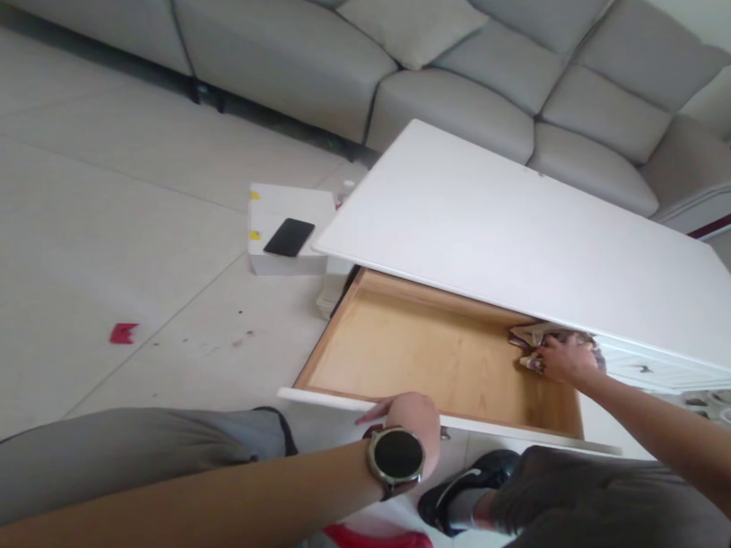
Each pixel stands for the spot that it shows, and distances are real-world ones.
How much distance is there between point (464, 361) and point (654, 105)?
5.655 feet

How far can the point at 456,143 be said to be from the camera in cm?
76.5

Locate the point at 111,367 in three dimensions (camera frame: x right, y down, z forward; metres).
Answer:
(-0.510, 0.263, 0.691)

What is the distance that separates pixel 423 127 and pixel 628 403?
891mm

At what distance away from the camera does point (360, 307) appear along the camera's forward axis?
1.879 feet

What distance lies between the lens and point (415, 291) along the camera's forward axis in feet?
1.90

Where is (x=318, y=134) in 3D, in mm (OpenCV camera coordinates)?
(-169, -743, 1309)

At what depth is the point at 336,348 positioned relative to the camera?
0.53 metres

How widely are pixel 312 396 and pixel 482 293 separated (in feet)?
1.31

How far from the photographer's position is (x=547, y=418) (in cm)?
47.1

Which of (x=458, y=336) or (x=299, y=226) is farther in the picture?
(x=299, y=226)

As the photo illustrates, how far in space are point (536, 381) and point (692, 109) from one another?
1.71 metres

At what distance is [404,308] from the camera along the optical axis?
0.57 meters

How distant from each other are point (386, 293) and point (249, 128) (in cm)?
111.1

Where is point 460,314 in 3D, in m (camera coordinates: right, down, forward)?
(0.204, 0.117, 0.570)

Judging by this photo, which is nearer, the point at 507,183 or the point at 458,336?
the point at 458,336

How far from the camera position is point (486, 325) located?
57.6 centimetres

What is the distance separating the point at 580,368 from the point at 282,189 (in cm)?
96.0

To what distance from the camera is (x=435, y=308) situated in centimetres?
57.7

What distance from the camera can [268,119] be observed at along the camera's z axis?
1.30 meters
